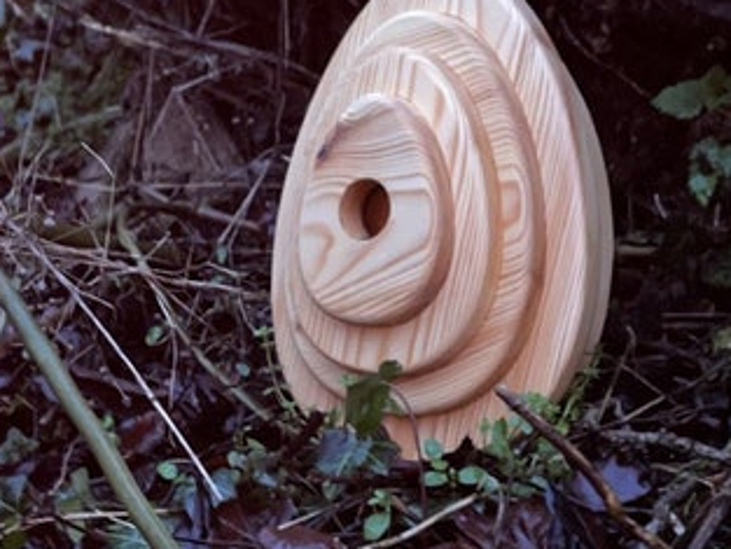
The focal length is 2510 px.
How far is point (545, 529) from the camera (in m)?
1.188
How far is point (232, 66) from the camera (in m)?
1.659
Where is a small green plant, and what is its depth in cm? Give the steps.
Pixel: (706, 106)
Endpoints: (708, 204), (711, 68)
Size in pixels = √((711 − 708)² + (204 − 68)²) = 136 px
Physical size ≈ 7.0 cm
Depth = focal length × physical size ÷ size in pixels = 2510 × 7.0 ÷ 136 = 129.2 cm
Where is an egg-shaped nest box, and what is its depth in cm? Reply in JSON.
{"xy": [444, 213], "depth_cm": 128.7}
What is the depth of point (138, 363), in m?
1.417
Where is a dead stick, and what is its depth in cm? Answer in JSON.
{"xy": [652, 538], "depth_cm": 110.9}
